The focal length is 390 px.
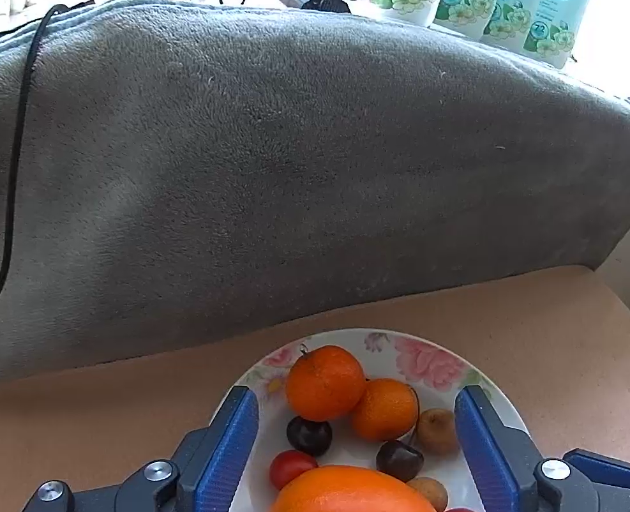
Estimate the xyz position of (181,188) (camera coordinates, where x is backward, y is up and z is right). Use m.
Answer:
(-0.148, 0.027, -0.053)

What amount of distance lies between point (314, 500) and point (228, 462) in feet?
0.207

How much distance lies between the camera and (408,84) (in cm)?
16.0

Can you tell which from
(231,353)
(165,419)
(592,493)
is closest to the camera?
(592,493)

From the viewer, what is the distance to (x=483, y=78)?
0.172 m

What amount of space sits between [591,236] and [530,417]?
20.0cm

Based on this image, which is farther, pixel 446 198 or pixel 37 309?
pixel 446 198

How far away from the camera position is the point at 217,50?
0.431ft

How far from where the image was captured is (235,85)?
137mm

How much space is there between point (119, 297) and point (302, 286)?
3.90 inches

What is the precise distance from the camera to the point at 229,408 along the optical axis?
103 millimetres

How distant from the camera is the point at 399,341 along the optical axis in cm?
22.9

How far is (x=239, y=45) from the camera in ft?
0.439

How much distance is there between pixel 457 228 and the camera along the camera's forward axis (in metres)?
0.239

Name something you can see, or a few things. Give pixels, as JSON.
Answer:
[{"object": "black cable", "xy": [14, 174]}]

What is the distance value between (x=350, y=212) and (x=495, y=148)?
0.094 m

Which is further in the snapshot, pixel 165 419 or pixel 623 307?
pixel 623 307

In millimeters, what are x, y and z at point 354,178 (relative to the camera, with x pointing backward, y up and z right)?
(-181, 36, 18)
